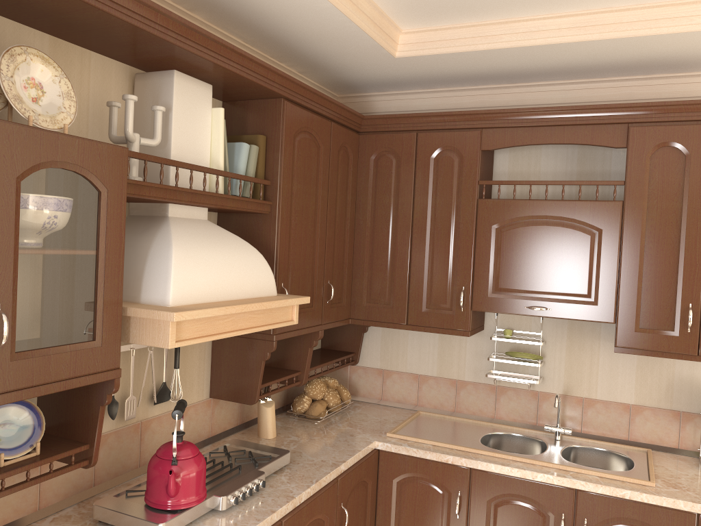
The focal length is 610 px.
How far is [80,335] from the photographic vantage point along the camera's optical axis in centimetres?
154

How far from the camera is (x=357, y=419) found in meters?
2.96

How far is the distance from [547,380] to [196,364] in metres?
1.65

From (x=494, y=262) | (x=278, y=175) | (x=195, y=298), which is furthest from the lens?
(x=494, y=262)

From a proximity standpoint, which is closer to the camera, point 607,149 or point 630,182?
point 630,182

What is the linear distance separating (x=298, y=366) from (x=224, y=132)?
114 centimetres

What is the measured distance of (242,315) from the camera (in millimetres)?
1980

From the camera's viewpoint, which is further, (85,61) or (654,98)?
(654,98)

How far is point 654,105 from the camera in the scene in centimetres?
242

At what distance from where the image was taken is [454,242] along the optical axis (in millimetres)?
2805

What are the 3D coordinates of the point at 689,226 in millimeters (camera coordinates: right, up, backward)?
(1341, 145, -2401)

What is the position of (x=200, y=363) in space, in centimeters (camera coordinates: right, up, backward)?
(-60, -40, -245)

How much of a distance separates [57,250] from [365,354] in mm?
2085

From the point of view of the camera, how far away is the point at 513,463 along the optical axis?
8.04ft

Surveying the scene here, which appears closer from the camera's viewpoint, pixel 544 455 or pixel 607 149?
pixel 544 455

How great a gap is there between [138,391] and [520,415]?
180cm

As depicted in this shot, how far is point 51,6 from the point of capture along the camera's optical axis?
59.9 inches

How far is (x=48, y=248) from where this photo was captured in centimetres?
144

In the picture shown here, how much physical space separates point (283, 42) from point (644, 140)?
1.52 m

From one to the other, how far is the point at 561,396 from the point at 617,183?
97 centimetres

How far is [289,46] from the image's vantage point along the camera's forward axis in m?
2.54

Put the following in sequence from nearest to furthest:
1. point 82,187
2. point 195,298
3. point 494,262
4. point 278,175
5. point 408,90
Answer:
point 82,187 < point 195,298 < point 278,175 < point 494,262 < point 408,90

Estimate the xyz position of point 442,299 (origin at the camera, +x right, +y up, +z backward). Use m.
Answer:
(0.43, -0.17, -2.83)
